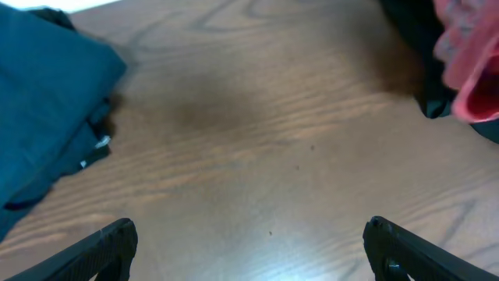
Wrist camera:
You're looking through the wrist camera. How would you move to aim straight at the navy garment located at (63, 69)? 22.0 centimeters to the left, 1.7 centimeters up.
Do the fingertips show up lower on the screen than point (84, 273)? No.
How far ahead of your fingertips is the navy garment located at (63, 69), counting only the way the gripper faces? Approx. 22.9 centimeters.
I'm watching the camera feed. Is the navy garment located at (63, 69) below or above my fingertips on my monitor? Above.
